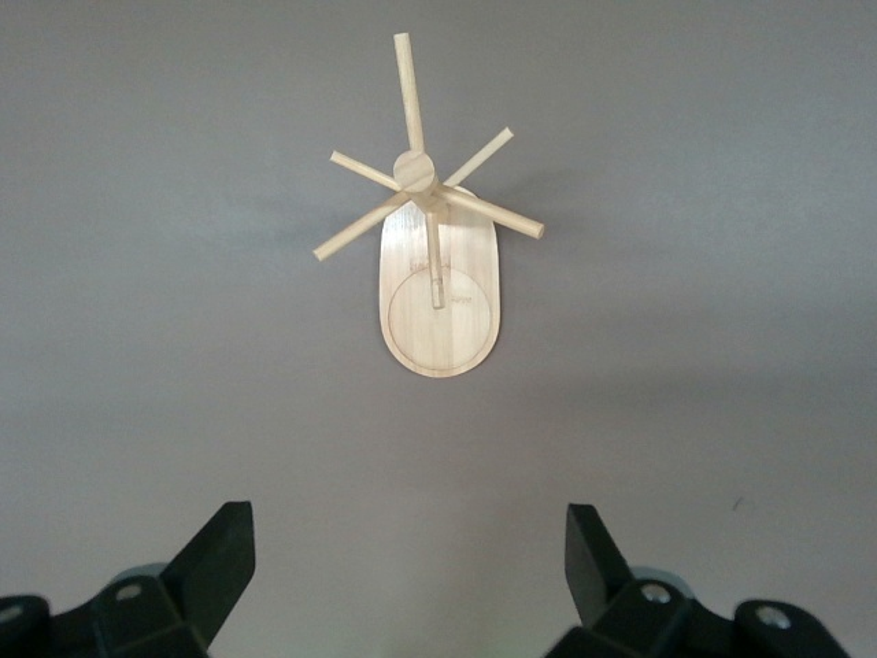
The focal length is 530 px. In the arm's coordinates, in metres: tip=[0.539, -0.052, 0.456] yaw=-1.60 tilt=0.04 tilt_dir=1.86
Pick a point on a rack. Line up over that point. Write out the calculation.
Rack: at (436, 294)
Going straight down, the gripper lands at: (450, 348)
Offset right in the picture ≈ -0.005 m
Offset up in the picture ≈ 0.067 m
Picture right, in the arm's axes = (cos(yaw), sin(yaw)) = (cos(-1.60), sin(-1.60)) = (-0.029, -1.000)
Picture up, in the arm's axes = (-sin(yaw), cos(yaw)) = (1.000, -0.029)
Move = offset right * picture right + offset up * picture up = -0.005 * (-0.029, -1.000) + 0.067 * (1.000, -0.029) = (0.067, 0.003) m
Target = tip + move = (0.539, -0.052) + (0.067, 0.003) = (0.606, -0.049) m
Distance to move = sqrt(0.067^2 + 0.003^2) = 0.067 m
Lined up to begin with (within 0.02 m)? 0.067 >= 0.02, so no
